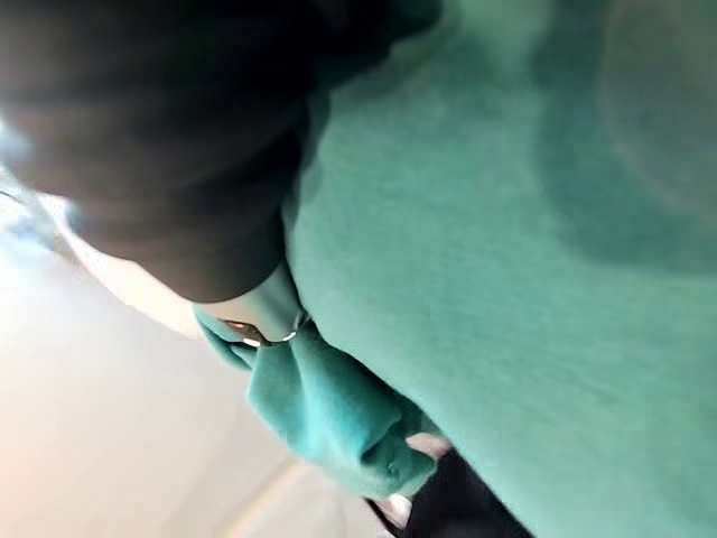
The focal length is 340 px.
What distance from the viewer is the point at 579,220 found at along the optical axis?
4.9cm

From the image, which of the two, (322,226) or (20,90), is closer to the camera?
(20,90)

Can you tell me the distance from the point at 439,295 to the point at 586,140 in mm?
31

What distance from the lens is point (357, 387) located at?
0.09 metres

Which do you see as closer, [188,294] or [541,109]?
[541,109]

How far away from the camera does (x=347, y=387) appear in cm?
8.4

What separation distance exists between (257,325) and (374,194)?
4.6 centimetres

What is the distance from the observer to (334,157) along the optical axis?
61mm

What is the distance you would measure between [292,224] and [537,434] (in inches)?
2.49

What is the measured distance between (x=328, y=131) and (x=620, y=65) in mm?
42

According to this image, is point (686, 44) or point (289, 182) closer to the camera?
point (686, 44)

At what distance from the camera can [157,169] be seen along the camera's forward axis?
0.169 feet

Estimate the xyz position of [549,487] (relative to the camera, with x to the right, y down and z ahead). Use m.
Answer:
(0.039, 0.040, 0.066)

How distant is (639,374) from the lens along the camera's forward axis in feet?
0.16

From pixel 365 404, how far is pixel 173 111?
0.07 meters

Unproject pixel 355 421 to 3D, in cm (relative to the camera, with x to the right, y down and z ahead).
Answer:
(0.1, 3.5, 8.4)

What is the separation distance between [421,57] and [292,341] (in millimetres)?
69

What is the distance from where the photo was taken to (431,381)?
72 mm

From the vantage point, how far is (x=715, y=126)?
4.1cm

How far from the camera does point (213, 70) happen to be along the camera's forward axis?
0.151ft

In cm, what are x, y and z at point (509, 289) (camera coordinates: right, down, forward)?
(2.6, 0.1, 5.6)
